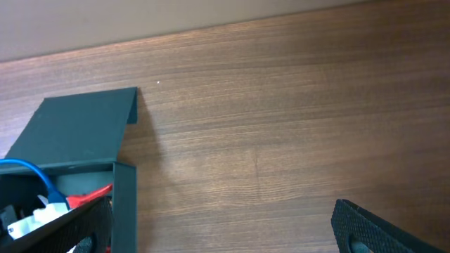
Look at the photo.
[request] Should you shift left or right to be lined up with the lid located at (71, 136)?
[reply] left
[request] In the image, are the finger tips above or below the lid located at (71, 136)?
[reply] below
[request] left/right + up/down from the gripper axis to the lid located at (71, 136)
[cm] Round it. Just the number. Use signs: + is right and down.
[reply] -27, 11
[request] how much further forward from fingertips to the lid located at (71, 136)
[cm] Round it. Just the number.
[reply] 28
